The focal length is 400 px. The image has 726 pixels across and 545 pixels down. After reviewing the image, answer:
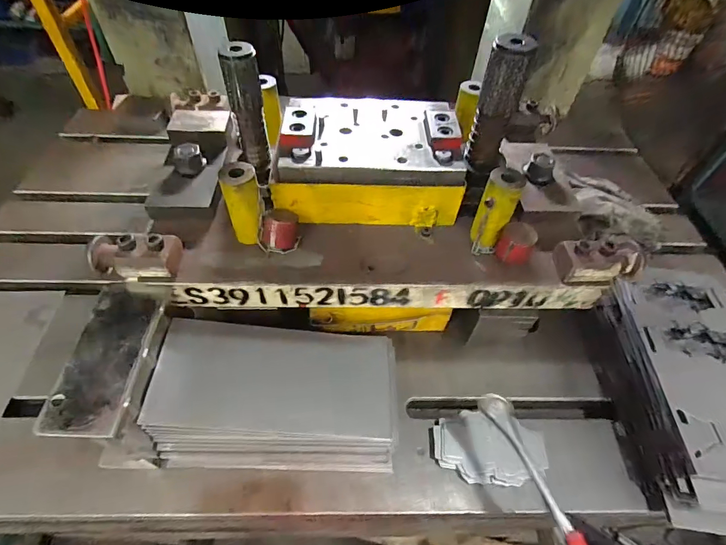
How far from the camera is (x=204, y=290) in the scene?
467 millimetres

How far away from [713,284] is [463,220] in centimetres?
35.5

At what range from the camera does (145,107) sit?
893mm

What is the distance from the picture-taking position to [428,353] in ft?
1.838

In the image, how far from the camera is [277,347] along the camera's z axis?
1.707ft

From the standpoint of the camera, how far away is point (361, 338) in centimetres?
54.2

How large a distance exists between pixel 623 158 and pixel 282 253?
794 millimetres

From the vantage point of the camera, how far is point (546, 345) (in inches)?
23.82

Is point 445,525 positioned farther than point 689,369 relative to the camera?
Yes

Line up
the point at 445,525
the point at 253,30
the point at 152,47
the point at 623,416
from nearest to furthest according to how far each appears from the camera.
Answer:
the point at 623,416 < the point at 152,47 < the point at 445,525 < the point at 253,30

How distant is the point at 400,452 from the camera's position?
47.3 cm

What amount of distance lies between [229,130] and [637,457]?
2.217ft

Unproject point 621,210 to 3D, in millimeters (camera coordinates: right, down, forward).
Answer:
(439, -105, 675)

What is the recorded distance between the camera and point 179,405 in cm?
43.4

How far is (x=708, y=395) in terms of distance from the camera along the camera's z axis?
469 mm

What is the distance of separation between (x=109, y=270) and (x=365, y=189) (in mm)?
313

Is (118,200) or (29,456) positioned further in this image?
(118,200)

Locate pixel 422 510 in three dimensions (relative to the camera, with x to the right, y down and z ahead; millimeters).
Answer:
(67, 268, 446)

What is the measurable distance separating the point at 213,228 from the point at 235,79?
176 mm

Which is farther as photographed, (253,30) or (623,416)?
(253,30)

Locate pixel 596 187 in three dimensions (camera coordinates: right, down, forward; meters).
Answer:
(0.416, -0.151, 0.706)

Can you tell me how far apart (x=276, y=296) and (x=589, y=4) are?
2.715ft

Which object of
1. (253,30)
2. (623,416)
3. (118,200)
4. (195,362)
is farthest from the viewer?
(253,30)
